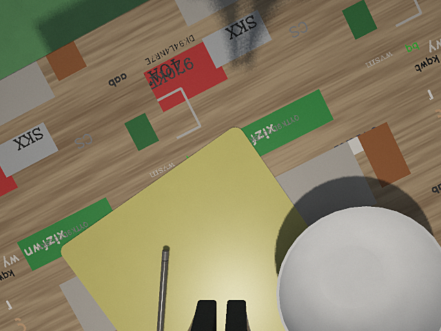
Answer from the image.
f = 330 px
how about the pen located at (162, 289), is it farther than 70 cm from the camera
no
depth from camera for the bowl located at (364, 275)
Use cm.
approximately 38.8 cm
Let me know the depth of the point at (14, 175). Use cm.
approximately 41.4 cm
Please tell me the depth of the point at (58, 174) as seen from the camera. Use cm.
approximately 41.0 cm
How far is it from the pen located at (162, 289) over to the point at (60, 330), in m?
approximately 0.145 m
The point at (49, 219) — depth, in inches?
approximately 16.4 in
